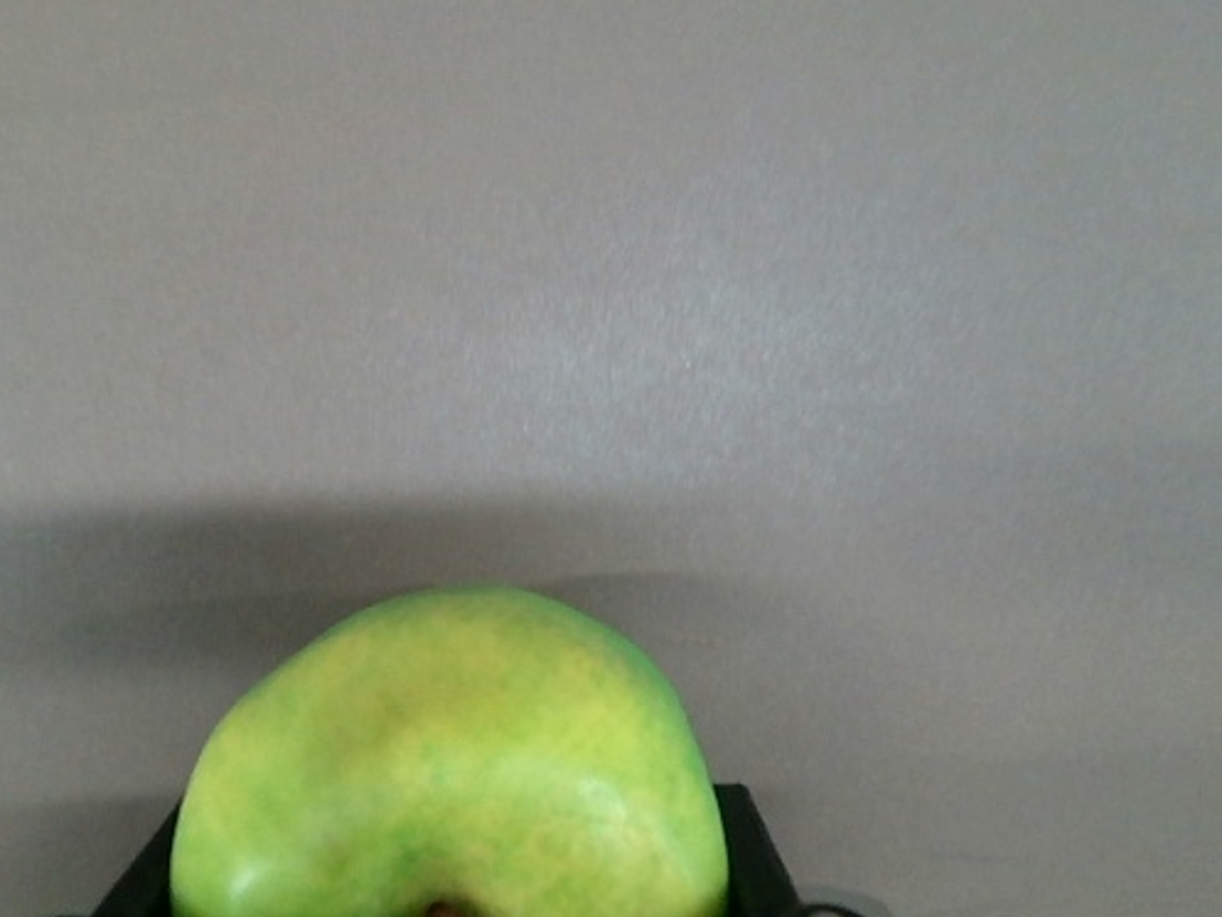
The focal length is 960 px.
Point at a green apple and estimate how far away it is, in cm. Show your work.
Location: (451, 844)
Edges: (178, 823), (719, 823)
Span in the image = 719 - 178 = 541 px
Actual span ~ 7.0 cm
Distance from the camera = focal length * actual span / span in the image = 960 * 7.0 / 541 = 12.4 cm
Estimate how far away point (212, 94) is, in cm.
17.6
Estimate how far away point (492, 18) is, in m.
0.176
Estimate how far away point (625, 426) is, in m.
0.177
